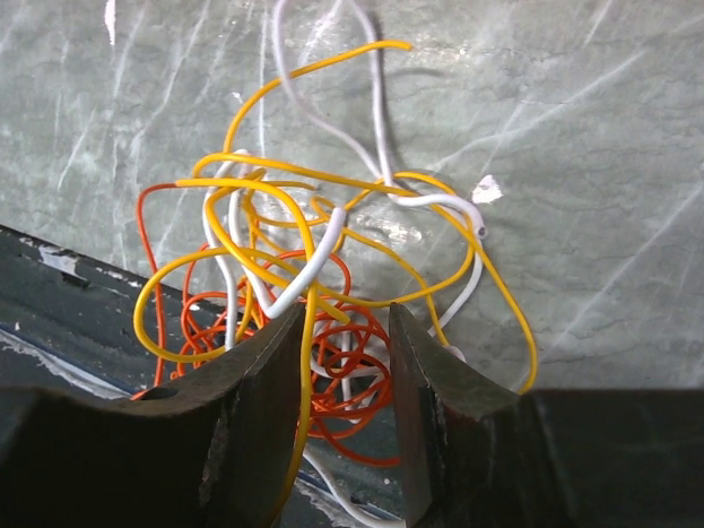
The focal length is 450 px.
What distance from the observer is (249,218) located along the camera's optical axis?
173 millimetres

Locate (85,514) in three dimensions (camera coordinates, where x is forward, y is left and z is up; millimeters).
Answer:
(41, 24, -23)

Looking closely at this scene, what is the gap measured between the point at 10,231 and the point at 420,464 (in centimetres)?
28.0

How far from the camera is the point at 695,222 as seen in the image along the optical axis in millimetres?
121

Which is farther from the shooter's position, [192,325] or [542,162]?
[192,325]

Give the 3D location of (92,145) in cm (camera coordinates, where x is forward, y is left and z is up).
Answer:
(21.4, 12.5, 5.7)

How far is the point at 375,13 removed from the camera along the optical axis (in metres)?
0.146

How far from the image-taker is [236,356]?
0.099 metres

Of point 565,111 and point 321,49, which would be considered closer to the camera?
point 565,111

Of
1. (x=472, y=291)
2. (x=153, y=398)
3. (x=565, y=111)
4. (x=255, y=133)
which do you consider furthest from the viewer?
(x=255, y=133)

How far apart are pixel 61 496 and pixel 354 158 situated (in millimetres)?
137

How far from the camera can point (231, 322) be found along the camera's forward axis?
179 mm

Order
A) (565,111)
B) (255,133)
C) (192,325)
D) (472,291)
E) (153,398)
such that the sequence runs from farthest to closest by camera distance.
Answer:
1. (192,325)
2. (255,133)
3. (472,291)
4. (565,111)
5. (153,398)

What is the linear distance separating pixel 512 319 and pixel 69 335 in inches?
9.26

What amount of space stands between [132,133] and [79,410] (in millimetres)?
192

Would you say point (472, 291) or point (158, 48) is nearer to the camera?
point (472, 291)

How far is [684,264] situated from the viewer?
124 mm

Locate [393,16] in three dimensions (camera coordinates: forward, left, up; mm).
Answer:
(143, -14, 81)

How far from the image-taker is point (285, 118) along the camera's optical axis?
0.550 feet

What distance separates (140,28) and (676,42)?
0.195 metres

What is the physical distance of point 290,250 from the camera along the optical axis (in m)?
0.177

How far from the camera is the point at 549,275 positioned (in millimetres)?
140

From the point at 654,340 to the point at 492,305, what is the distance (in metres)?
0.049
